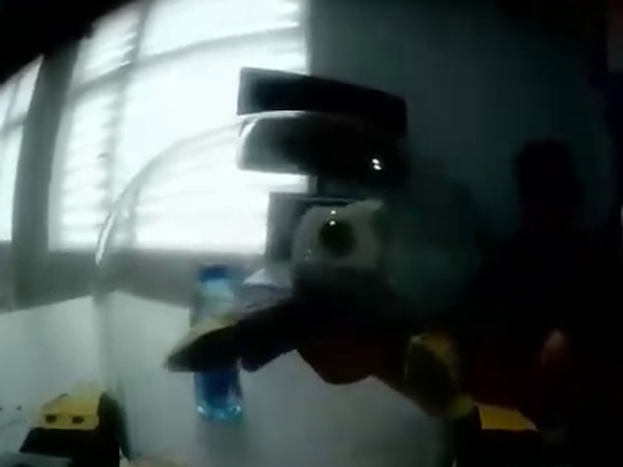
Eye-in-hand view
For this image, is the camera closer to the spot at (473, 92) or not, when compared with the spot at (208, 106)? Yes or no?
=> Yes
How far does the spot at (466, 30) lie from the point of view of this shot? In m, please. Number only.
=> 1.21
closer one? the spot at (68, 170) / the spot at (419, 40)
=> spot at (419, 40)
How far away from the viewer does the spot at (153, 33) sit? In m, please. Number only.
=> 1.55
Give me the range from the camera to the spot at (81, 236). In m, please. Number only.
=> 1.52
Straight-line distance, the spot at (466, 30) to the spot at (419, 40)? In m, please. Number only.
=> 0.29
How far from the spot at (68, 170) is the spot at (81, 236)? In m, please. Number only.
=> 0.49
